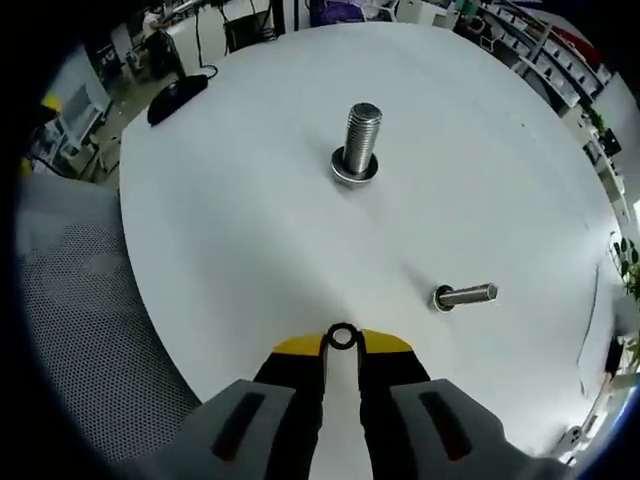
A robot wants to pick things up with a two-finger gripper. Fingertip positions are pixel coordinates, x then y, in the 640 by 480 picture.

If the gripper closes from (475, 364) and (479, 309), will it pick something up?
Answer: No

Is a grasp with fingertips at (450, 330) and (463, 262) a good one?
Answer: Yes

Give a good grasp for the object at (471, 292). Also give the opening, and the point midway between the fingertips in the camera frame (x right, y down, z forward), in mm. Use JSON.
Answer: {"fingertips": [[459, 271], [461, 321]], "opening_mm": 32, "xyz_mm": [80, 35, 110]}

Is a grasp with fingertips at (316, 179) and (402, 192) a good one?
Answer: No

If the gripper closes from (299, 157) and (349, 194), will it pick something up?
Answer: No

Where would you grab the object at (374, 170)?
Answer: [[329, 149], [389, 145]]

